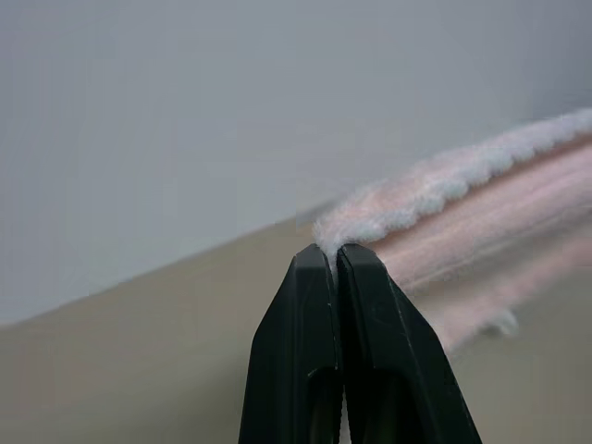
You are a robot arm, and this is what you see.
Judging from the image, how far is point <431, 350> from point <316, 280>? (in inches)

1.0

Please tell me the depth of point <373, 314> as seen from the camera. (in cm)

6.5

